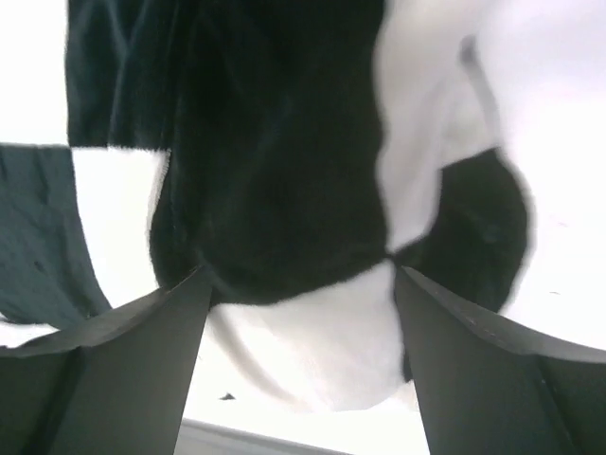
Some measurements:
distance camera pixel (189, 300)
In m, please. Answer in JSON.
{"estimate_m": 0.121}
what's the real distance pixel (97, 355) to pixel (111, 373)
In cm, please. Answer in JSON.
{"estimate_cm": 0.7}
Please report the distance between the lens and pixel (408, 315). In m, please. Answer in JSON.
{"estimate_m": 0.129}
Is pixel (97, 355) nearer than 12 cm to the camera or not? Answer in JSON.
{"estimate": true}
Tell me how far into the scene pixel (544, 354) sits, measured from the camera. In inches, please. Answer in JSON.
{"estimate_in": 2.4}
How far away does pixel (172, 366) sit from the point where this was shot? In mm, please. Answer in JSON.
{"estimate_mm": 105}
